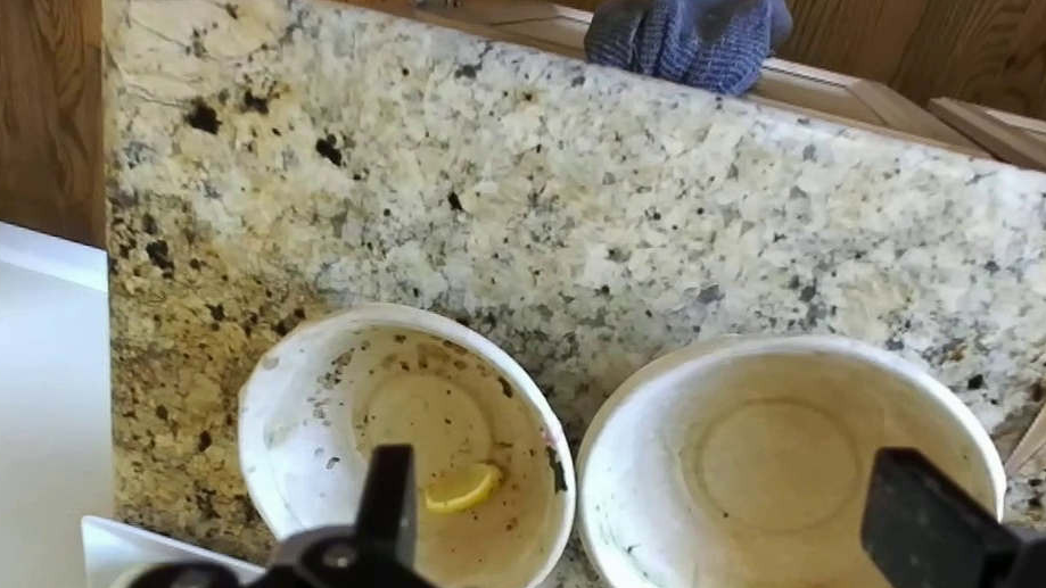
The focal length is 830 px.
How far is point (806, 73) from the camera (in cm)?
104.6
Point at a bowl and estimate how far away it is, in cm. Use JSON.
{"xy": [379, 375], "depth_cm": 52.1}
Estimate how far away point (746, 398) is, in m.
0.462
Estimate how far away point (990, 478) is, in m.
0.377
